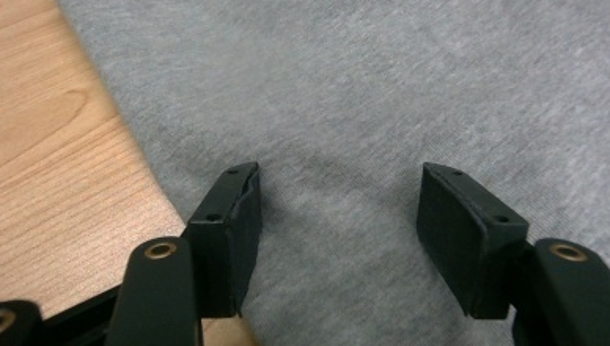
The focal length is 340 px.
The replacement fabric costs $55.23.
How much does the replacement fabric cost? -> The replacement fabric costs $55.23.
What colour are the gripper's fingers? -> The gripper's fingers are black.
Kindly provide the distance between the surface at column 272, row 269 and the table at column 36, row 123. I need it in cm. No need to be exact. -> 10
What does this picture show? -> A black two-fingered gripper is held over a grey cloth spread on a light wooden surface.
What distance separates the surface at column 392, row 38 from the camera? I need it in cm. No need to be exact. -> 13
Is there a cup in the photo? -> No, there is no cup in view.
